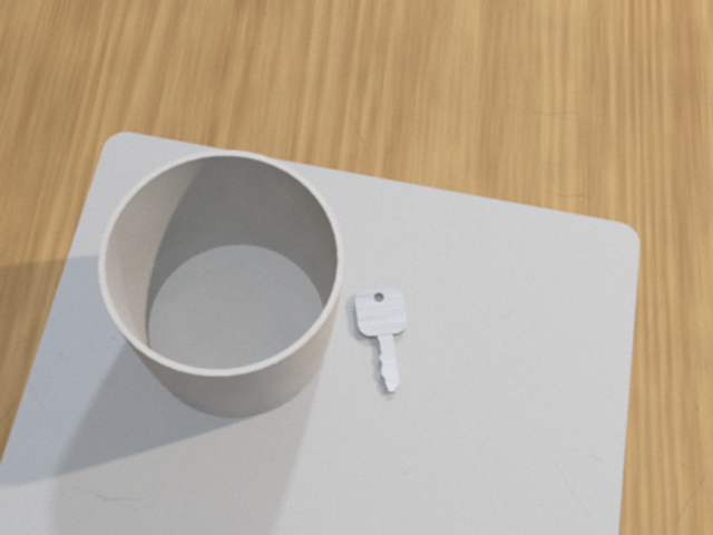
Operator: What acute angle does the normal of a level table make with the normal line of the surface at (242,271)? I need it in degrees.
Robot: 0°
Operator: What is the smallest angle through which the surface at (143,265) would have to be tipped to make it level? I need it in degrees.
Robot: 87°
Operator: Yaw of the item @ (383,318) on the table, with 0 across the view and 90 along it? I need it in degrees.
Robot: 83°
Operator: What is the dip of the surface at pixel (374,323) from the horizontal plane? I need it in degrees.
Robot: 0°
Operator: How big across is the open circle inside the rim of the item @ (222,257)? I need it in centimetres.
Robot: 7.3 centimetres
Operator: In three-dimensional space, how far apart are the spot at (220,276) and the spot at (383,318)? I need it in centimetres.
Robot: 6.6 centimetres
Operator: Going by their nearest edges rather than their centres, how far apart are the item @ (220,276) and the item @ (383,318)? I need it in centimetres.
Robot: 1.0 centimetres
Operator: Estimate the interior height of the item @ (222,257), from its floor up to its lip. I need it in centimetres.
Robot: 6.8 centimetres
